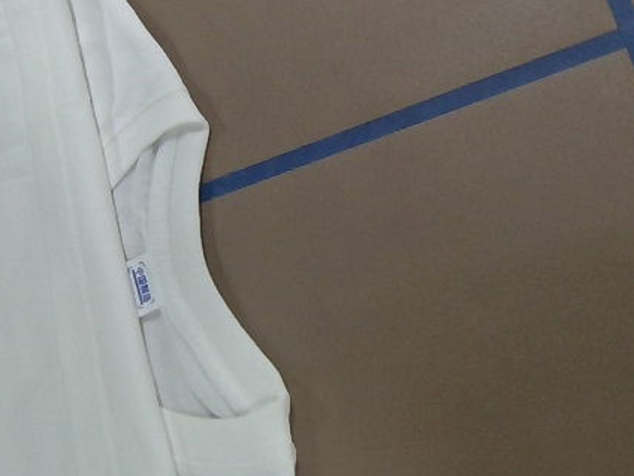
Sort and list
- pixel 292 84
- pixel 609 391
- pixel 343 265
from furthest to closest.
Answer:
pixel 292 84 > pixel 343 265 > pixel 609 391

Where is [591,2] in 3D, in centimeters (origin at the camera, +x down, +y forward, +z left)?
(-11.0, 31.1, -12.8)

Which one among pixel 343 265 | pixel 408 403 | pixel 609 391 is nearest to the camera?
pixel 609 391

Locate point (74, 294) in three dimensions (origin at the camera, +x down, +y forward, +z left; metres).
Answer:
(0.029, 0.371, 0.125)

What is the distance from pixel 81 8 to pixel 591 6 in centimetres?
28.2

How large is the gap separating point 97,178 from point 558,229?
9.43 inches

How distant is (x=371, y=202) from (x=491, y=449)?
0.122 meters

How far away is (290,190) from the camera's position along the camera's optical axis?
1.130 ft

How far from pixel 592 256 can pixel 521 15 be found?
0.120 meters

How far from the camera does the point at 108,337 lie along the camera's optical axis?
0.358 m

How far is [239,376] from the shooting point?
33.4cm

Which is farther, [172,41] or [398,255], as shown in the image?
[172,41]

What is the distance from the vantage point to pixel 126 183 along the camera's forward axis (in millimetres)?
375

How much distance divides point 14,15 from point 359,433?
31.5 centimetres

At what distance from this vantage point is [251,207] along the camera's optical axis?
13.79 inches

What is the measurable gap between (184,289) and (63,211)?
86 millimetres

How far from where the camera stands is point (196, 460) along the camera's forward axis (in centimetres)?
33.5

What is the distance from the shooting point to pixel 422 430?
1.002 feet

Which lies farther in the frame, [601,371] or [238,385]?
[238,385]

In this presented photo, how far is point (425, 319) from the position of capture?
1.026 ft

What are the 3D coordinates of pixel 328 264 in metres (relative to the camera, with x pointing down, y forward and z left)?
(0.012, 0.332, -0.006)

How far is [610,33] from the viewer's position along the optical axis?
305 millimetres

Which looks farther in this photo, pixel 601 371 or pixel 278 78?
pixel 278 78
